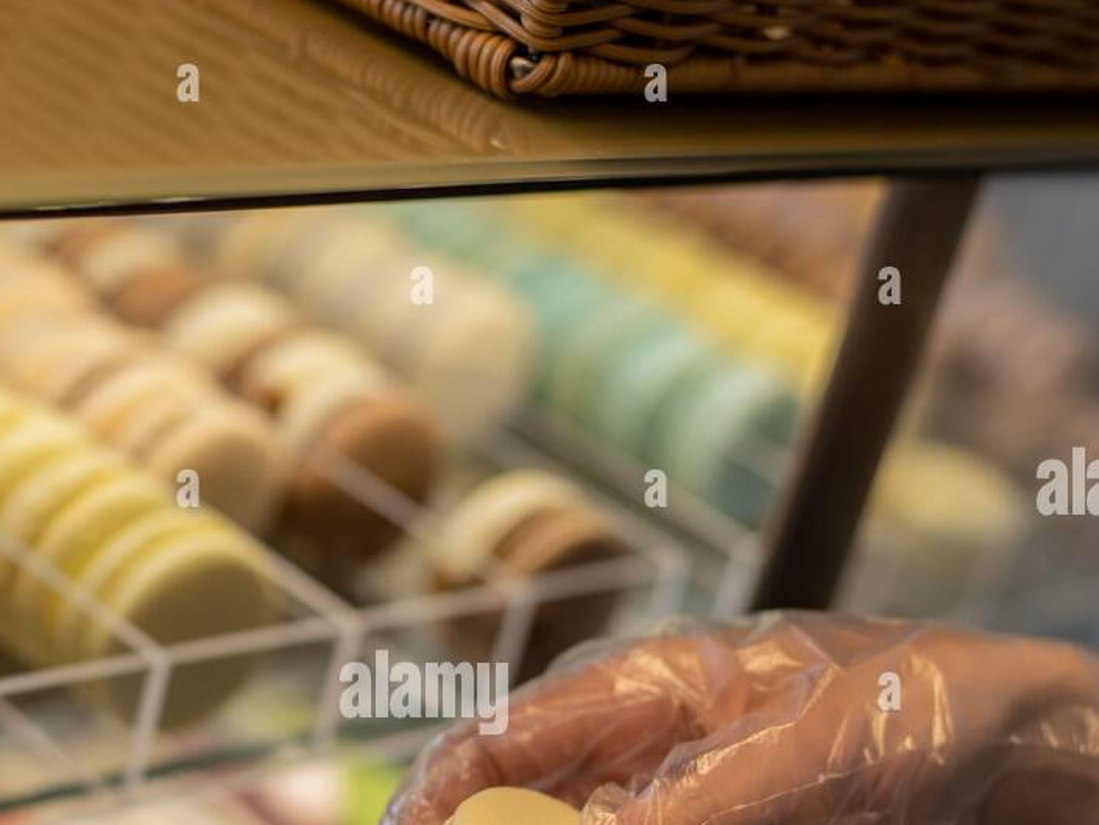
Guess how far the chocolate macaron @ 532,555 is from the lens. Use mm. roughly 834 millimetres
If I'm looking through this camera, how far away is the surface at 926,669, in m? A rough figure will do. roughly 0.64 metres
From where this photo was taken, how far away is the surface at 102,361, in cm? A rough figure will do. roughly 81 centimetres
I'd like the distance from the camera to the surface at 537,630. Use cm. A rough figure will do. roughly 84 centimetres
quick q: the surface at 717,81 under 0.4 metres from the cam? no
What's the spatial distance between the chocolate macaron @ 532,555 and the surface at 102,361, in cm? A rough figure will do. roughly 13 centimetres
